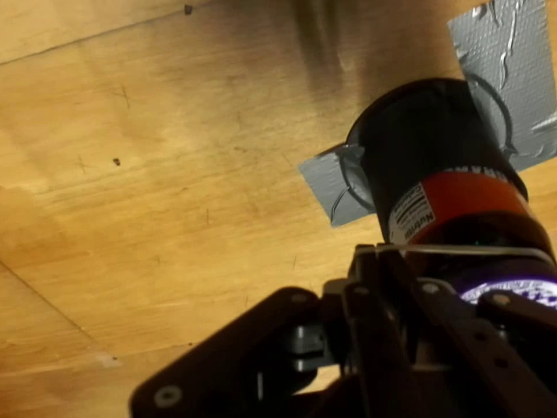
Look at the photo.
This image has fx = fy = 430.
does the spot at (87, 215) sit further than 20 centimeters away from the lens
yep
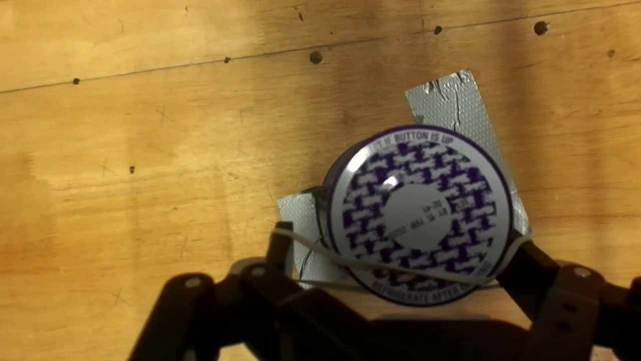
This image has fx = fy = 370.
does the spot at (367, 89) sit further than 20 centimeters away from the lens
yep
